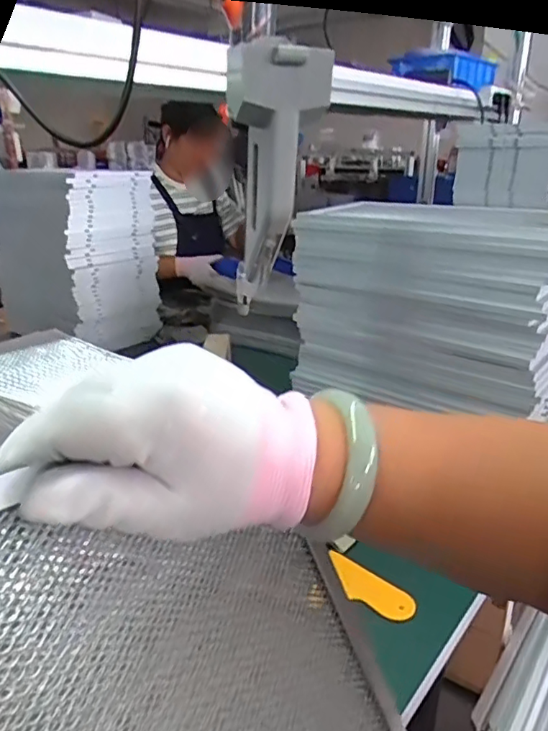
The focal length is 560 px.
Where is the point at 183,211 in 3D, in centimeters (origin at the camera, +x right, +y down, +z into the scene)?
(-29.1, -49.7, 178.8)

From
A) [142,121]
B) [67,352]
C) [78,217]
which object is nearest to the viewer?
[67,352]

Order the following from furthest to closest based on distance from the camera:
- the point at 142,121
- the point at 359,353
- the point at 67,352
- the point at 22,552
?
the point at 142,121
the point at 67,352
the point at 359,353
the point at 22,552

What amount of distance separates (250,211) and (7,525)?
308 mm

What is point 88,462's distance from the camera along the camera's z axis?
206 millimetres

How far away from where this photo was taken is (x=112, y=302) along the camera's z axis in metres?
1.146

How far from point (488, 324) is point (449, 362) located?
2.74 inches

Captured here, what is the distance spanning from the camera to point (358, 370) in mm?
779

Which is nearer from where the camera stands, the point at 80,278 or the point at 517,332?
the point at 517,332

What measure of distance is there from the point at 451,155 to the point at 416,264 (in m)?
0.704

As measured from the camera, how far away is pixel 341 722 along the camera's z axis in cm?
29.8

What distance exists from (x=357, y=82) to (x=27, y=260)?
897mm

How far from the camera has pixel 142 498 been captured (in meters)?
0.210

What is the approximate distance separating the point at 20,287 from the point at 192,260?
0.575 m

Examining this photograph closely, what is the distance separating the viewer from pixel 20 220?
3.702 feet

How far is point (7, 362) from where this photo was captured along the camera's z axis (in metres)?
0.825

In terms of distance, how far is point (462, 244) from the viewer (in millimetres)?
639

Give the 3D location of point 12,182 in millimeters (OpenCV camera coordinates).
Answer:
(-516, -361, 1095)

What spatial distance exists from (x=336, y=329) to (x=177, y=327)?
56.5 cm

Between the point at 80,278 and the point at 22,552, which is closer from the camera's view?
the point at 22,552

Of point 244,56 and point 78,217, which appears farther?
point 78,217

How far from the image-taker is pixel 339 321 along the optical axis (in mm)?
779

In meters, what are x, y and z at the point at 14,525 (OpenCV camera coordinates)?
(-0.095, 0.058, 0.202)
